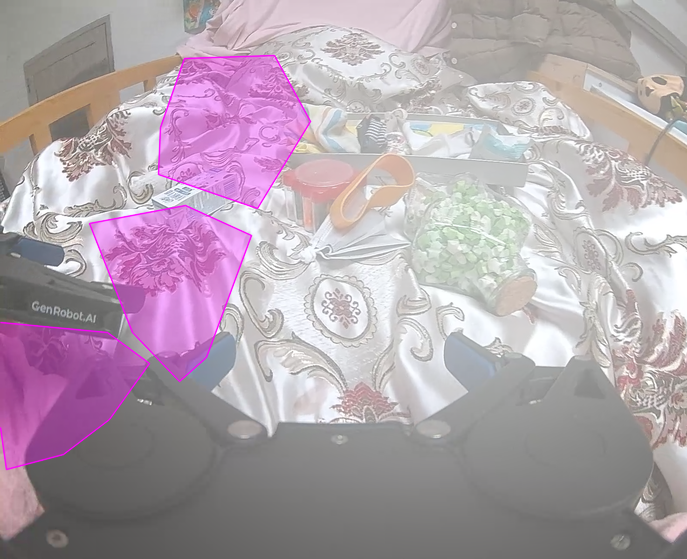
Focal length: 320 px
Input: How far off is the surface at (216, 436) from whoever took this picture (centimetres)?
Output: 5
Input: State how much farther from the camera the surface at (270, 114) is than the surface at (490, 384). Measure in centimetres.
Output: 64
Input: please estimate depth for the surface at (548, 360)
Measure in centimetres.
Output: 24
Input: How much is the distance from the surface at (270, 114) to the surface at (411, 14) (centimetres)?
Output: 78
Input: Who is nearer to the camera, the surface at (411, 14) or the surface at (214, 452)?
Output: surface at (214, 452)
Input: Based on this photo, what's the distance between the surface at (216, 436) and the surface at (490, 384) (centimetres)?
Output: 7
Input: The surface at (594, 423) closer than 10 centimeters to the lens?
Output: yes
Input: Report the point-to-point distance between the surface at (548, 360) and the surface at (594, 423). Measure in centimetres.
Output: 24
